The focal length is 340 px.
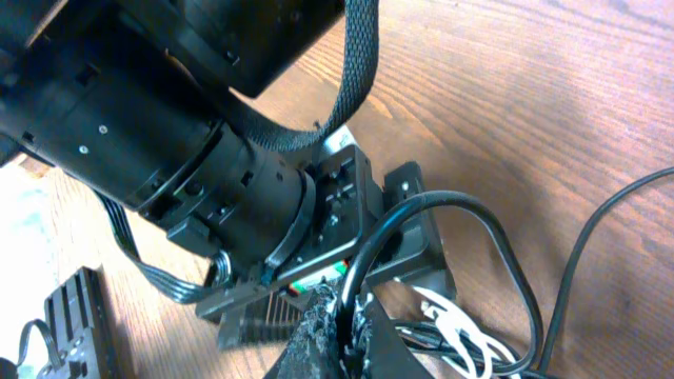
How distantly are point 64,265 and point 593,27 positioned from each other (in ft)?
2.341

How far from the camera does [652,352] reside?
203 millimetres

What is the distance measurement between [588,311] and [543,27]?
0.305 m

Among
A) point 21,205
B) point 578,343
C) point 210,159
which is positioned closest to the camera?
point 210,159

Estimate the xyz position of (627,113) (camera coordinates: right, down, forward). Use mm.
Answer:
(248, -63, 286)

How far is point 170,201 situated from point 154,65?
0.048 meters

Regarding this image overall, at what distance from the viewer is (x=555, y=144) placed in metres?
0.295

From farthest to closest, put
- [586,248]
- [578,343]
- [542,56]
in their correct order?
[542,56] → [586,248] → [578,343]

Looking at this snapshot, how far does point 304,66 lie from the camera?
507 mm

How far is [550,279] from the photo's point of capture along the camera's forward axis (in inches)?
9.54

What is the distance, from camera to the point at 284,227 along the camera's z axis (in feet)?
0.471

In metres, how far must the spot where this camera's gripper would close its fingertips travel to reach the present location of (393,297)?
0.198

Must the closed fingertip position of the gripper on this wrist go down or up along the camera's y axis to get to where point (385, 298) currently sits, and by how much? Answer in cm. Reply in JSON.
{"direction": "down", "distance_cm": 5.6}

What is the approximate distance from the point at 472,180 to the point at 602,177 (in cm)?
9.6

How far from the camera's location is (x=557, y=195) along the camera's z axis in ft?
0.890

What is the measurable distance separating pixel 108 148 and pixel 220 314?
94mm

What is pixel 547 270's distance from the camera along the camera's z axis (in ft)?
0.809

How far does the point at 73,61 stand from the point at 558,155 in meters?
0.328

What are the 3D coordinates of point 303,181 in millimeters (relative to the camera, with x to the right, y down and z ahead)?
(-14, -3, 156)

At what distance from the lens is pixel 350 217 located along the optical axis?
13.8 cm

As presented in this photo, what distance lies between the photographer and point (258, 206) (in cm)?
13.6

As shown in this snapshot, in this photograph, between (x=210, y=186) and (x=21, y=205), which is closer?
(x=210, y=186)

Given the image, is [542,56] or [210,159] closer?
[210,159]

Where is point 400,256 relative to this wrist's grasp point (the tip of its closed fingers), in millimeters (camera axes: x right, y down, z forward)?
(26, -8, 38)

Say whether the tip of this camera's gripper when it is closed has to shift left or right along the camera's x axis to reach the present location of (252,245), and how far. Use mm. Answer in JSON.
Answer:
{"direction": "left", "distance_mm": 33}

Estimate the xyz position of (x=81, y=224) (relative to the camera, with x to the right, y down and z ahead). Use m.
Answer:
(-0.384, 0.056, 0.515)
